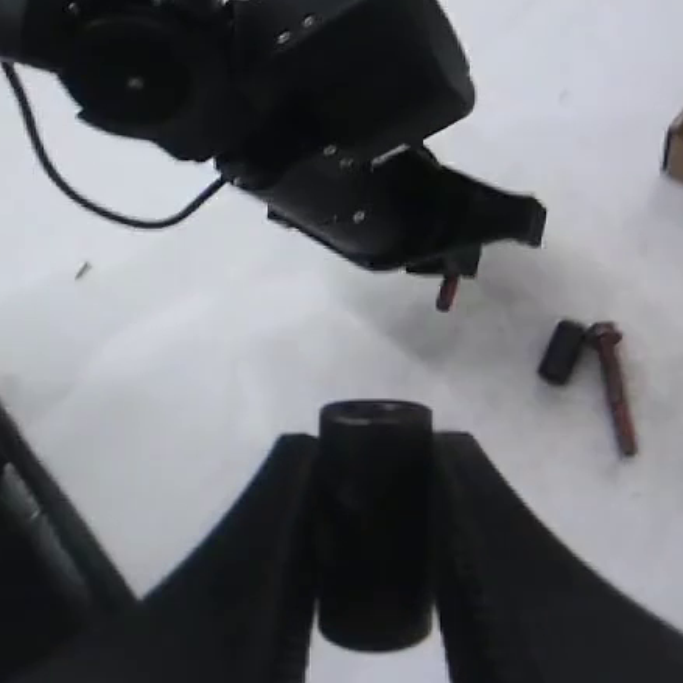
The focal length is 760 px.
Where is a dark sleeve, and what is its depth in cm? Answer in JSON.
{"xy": [375, 535], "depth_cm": 10.7}
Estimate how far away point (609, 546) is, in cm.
39.5
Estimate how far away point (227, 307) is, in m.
0.518
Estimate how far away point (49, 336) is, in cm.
53.4
